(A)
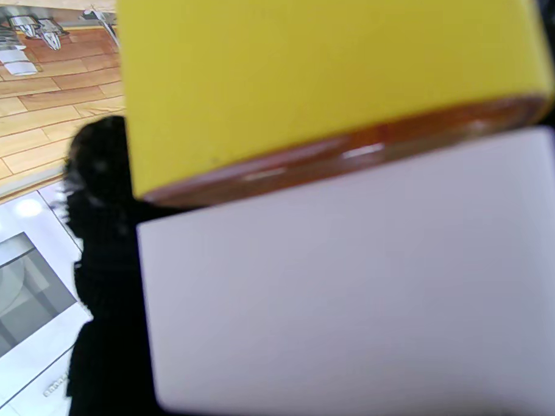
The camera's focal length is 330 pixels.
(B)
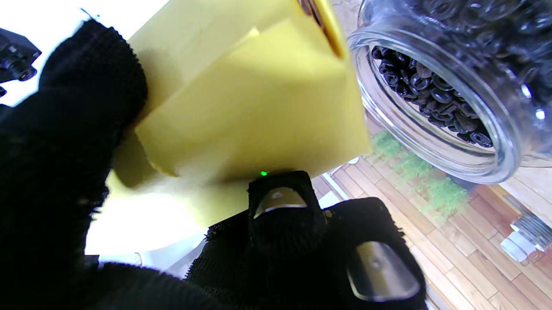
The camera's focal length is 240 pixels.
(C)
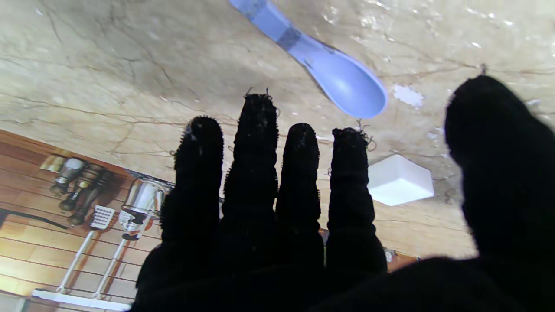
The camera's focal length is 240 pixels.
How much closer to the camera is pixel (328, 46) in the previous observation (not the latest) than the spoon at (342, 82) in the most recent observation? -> 0.096 m
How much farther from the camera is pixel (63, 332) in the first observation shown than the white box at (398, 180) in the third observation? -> 0.224 m
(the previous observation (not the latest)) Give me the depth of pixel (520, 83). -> 0.073 m
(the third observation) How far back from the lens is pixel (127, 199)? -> 0.511 m
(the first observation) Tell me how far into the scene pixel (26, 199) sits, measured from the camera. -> 0.474 m
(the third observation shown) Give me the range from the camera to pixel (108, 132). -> 0.296 m
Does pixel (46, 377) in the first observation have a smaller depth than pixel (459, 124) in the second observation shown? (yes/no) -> No
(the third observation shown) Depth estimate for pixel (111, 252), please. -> 0.453 m
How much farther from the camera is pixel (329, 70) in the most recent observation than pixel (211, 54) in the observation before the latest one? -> 0.094 m
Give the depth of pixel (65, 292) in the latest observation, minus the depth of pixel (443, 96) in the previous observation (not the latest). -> 0.279 m
